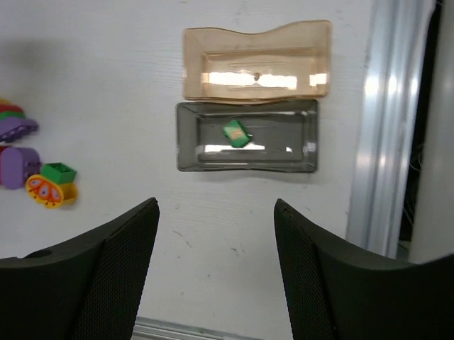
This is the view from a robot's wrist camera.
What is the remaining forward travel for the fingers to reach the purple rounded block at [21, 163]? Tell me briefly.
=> Approx. 18.3 cm.
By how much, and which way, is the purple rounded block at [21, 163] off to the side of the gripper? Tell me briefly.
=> Close to 29.7 cm left.
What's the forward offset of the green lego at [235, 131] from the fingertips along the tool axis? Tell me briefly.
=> Close to 17.6 cm.
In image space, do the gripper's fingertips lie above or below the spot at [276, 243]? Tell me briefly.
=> In the image, the gripper's fingertips are above the spot at [276, 243].
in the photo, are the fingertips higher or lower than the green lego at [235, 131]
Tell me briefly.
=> The fingertips are lower in the photo.
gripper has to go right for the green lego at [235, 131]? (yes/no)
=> yes
